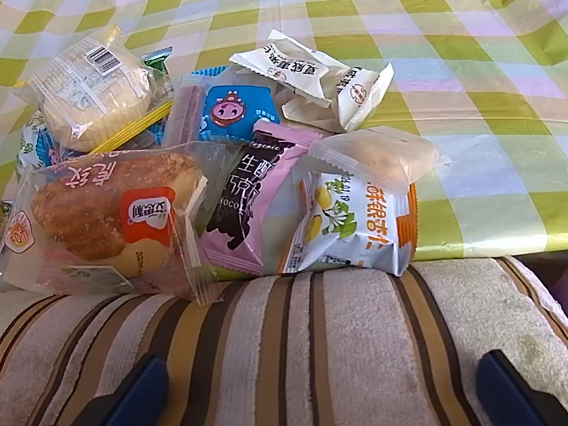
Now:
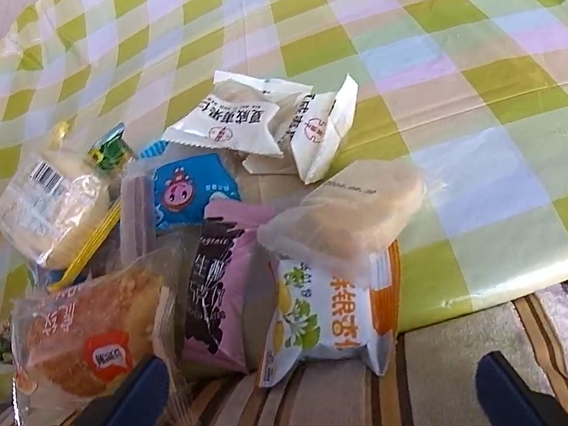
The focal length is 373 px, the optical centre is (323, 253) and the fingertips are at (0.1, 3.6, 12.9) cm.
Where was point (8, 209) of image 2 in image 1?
[52, 76]
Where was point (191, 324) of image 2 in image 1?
[219, 218]
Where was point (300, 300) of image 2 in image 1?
[339, 201]
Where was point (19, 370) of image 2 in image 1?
[19, 220]
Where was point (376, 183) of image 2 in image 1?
[405, 138]
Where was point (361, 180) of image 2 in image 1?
[393, 134]
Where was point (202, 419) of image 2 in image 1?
[223, 296]
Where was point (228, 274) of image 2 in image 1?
[267, 179]
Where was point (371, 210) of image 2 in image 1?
[406, 150]
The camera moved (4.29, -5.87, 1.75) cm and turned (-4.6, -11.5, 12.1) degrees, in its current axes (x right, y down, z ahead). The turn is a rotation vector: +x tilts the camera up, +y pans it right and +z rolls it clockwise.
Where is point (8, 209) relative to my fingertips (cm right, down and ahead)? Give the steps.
In image 1: (52, 76)
Lens distortion: too large to triangulate
Depth by eye ≈ 16.3 cm
Right of the camera ≈ -18.8 cm
Down from the camera ≈ -2.7 cm
From the fingertips = (right, down, depth) - fingertips = (-18.8, -2.7, 16.3) - (0.1, 3.6, 12.9) = (-18.9, -6.3, 3.4) cm
Between the fingers? no
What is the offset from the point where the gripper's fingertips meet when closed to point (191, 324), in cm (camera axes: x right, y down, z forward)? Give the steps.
In image 1: (219, 218)
Lens distortion: small
Without the rotation = (219, 218) rotated by (4.6, 11.5, -12.1) degrees = (287, 204)
Shift in y = 204 - 324 = -120 px
Pixels from centre = 204 - 253 = -49 px
Depth = (focal length * move down - pixels from centre * move ahead) / shift = (373 * (-5.87) - (-49) * 1.75) / (-120) = (-2189.51 - (-85.75)) / (-120) = -2103.76 / (-120) = 17.5 cm
Right of the camera ≈ -6.5 cm
Down from the camera ≈ 3.5 cm
From the fingertips = (right, down, depth) - fingertips = (-6.5, 3.5, 17.5) - (0.1, 3.6, 12.9) = (-6.6, -0.1, 4.6) cm
Between the fingers? no
